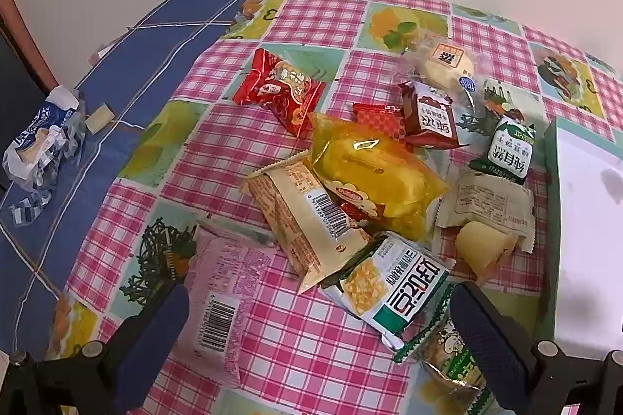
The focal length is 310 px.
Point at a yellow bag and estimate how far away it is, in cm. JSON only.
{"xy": [370, 167], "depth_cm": 19.6}
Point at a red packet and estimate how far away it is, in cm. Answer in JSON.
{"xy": [279, 86], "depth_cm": 25.2}
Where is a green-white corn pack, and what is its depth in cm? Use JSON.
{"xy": [395, 287], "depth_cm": 18.4}
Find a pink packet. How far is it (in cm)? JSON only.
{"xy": [224, 297], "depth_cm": 18.1}
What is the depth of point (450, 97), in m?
0.274
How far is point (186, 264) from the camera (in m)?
0.227
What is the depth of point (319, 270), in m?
0.193
